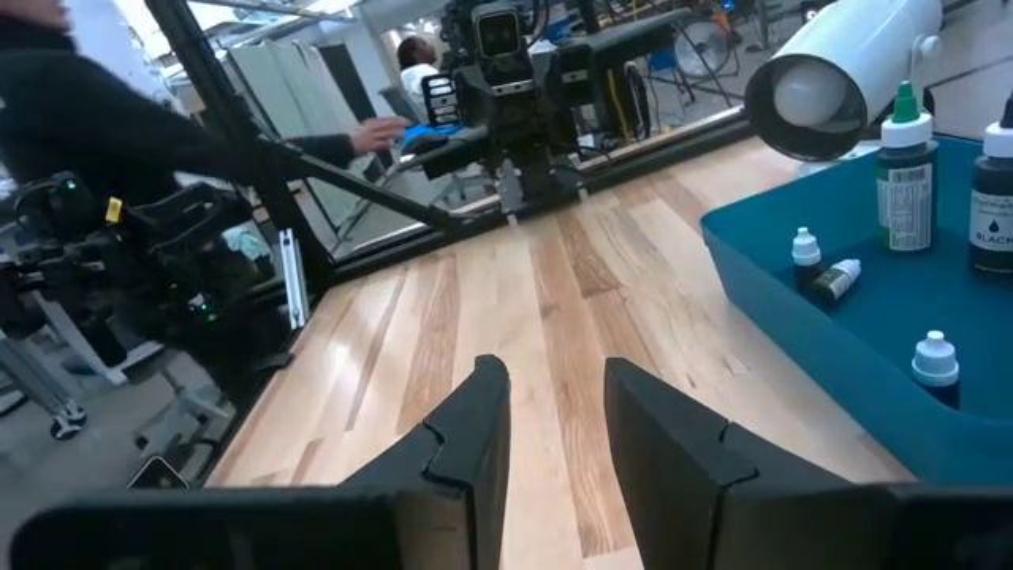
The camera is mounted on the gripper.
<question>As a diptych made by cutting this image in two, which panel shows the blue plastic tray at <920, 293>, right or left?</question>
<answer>right</answer>
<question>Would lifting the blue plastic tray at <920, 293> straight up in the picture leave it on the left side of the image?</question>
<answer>no</answer>
